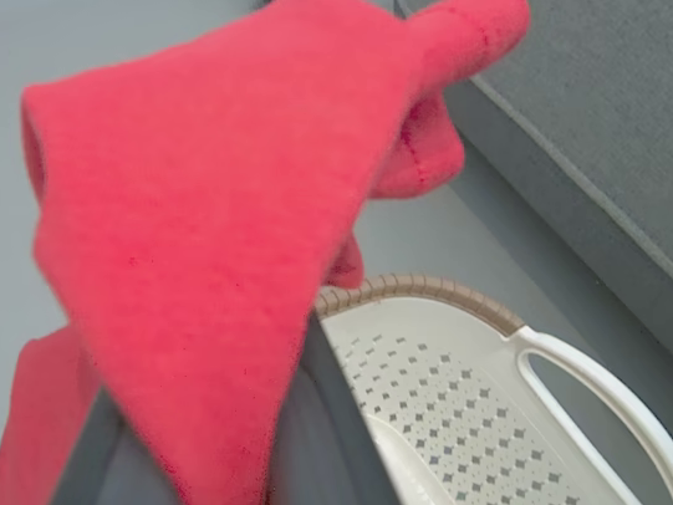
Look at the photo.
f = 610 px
Give the depth of the red cloth at pixel (x=208, y=217) relative to the camera. Give it in centimeters. Just the number. 7.7
Please report the distance between the lens and the spot at pixel (x=195, y=244). Give it in centimeters. Just the number. 7.5
how far away is the spot at pixel (x=85, y=144) from the camera in this shot
Give it in centimeters. Just the number. 7.8
distance camera the spot at pixel (x=531, y=188)
Give it in centimeters. Just the number. 50.4
Kindly provide the distance between the red cloth at pixel (x=208, y=217) and the spot at pixel (x=383, y=222). Give it in centimeters. Just the number. 46.6
Work out how far the spot at pixel (x=232, y=479) is from the spot at pixel (x=263, y=312). Give it in centimeters. Just the number. 1.9
Compute the depth of the spot at pixel (x=232, y=479) in camera coordinates. Give it in centimeters. Just the number. 6.6
